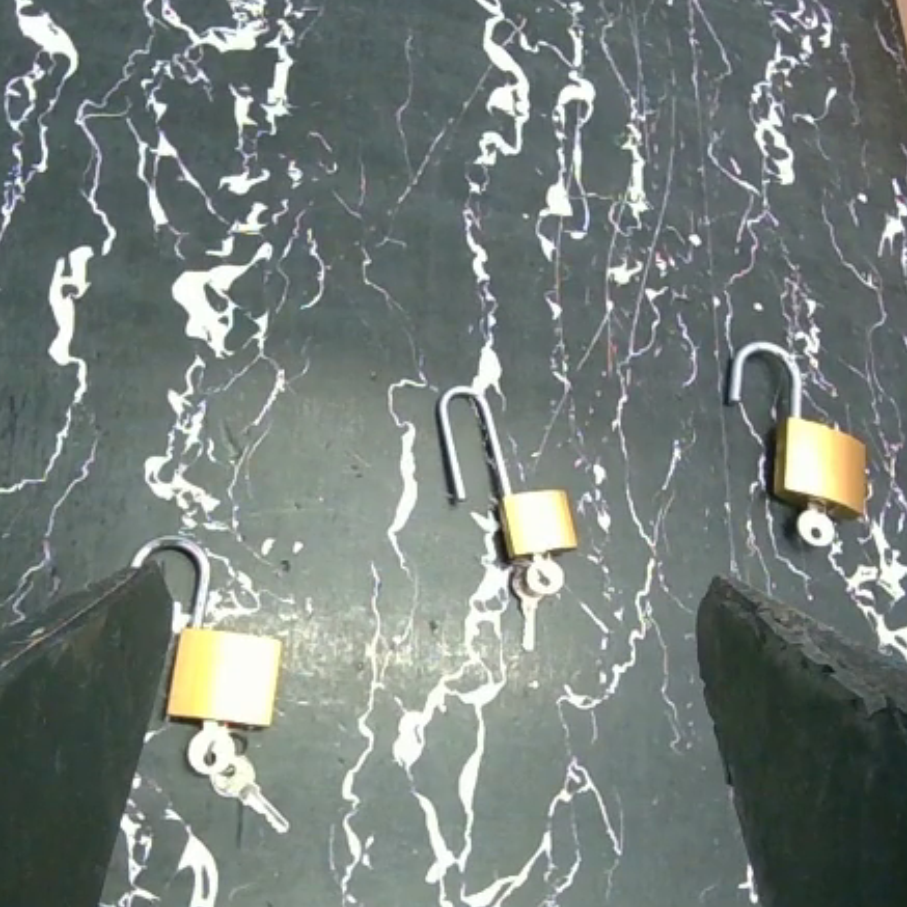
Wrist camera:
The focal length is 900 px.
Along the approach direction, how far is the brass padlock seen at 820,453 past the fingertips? 206mm
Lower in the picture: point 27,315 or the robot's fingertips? The robot's fingertips
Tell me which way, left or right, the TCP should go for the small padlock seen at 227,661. Left
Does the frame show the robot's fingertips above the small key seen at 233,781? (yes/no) Yes
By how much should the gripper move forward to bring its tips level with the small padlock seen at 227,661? 72mm
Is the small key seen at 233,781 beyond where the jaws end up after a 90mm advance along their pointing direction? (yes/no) No
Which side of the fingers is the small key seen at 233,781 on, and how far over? 71mm left
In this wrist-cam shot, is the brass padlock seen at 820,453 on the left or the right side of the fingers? Right
